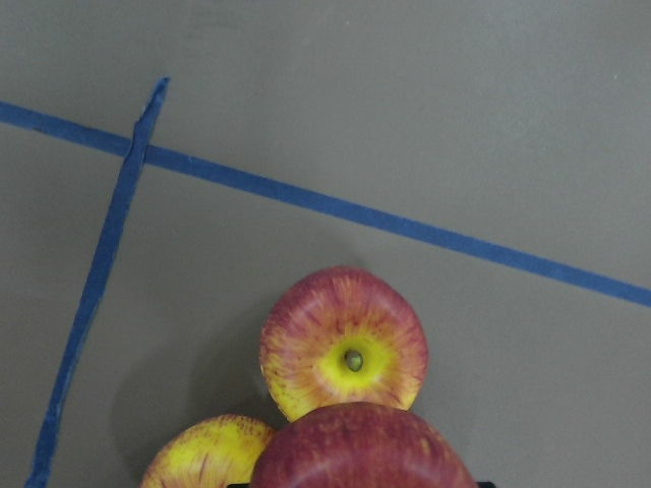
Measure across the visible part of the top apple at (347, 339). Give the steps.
Real span ≈ 6.8 cm
Edge pixels: (260, 348), (423, 332)
Span in the image = √((423 - 260)² + (348 - 332)²) = 164 px
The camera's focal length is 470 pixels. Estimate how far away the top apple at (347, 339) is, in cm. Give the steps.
Depth = focal length · real span / span in the image = 470 · 6.8 / 164 = 19.5 cm
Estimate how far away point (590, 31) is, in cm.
26.6
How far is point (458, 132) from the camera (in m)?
0.255
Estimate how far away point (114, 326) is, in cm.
23.2
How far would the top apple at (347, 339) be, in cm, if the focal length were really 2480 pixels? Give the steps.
Depth = focal length · real span / span in the image = 2480 · 6.8 / 164 = 102.8 cm
